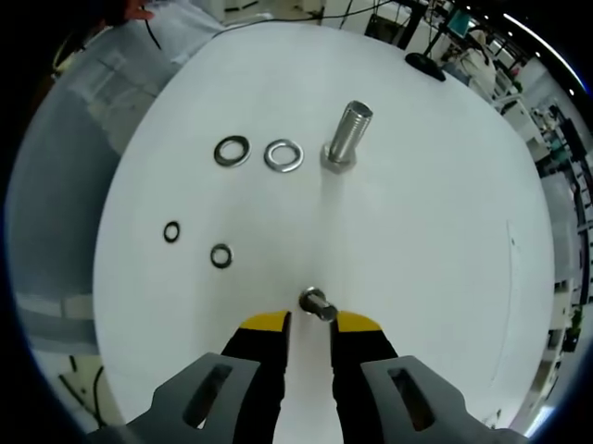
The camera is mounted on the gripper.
* **farthest of the spot at pixel (388, 335) and the spot at pixel (306, 56):** The spot at pixel (306, 56)
* **the spot at pixel (411, 246) to the spot at pixel (238, 311) depth separation:** 2.8 cm
* **depth at the spot at pixel (446, 250):** 16.5 cm
* **the spot at pixel (174, 343) camera depth:** 11.8 cm
* **depth reading for the spot at pixel (451, 182):** 18.9 cm
* **3D dist the spot at pixel (174, 343) to the spot at pixel (388, 335):** 18.6 cm
* **Euclidean distance the spot at pixel (451, 182) to the spot at pixel (238, 311):** 26.7 cm
